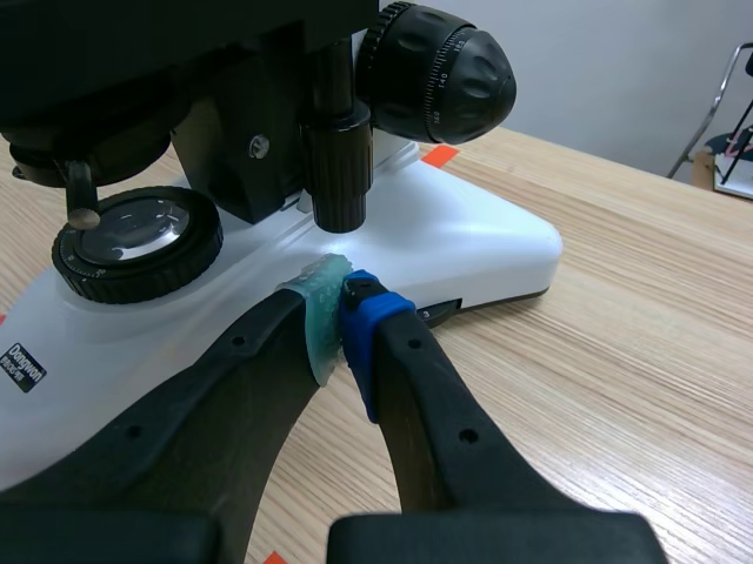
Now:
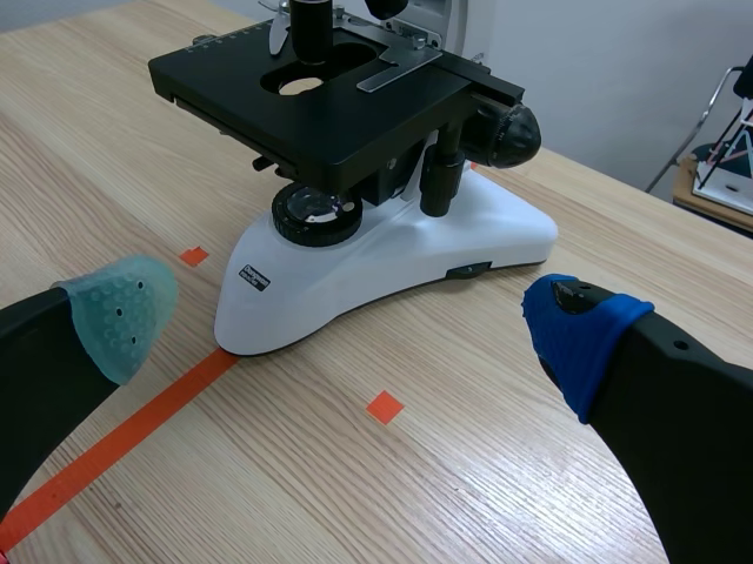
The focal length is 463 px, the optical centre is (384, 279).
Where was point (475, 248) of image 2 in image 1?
[432, 280]
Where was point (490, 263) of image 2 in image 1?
[458, 302]
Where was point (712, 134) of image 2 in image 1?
[727, 122]
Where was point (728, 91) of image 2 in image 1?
[741, 72]
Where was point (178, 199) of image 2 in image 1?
[13, 242]
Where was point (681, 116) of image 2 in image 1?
[688, 108]
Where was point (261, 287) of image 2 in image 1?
[29, 383]
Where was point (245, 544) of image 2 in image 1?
out of view
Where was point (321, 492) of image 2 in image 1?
out of view
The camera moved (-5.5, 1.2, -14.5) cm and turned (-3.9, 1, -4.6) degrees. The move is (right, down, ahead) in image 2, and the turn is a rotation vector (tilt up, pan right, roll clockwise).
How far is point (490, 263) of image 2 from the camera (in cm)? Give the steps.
Match in image 1: (458, 302)
Lens distortion: small
With the camera's turn undone = (458, 302) rotated by (3.9, -1, 4.6) degrees = (449, 276)
Shift in x = 449 − 490 = -41 px
Pixels from centre = 449 − 384 = 65 px
Depth = (focal length × move right − pixels from centre × move ahead) ÷ shift = (463 × (-5.5) − 65 × (-14.5)) ÷ (-41) = (-2546.5 − (-942.5)) ÷ (-41) = -1604 ÷ (-41) = 39.1 cm
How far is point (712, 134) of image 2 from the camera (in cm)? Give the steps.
Match in image 1: (727, 122)
Lens distortion: too large to triangulate
Estimated depth ≈ 111.2 cm
